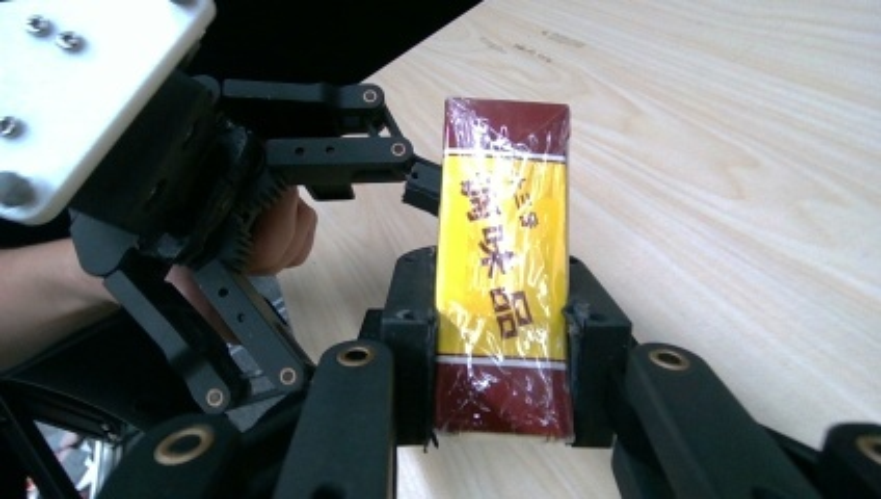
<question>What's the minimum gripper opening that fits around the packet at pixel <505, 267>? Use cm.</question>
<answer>~2.4 centimeters</answer>
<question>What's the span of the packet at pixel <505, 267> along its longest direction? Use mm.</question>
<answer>~63 millimeters</answer>
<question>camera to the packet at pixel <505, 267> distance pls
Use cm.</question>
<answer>~8.4 centimeters</answer>
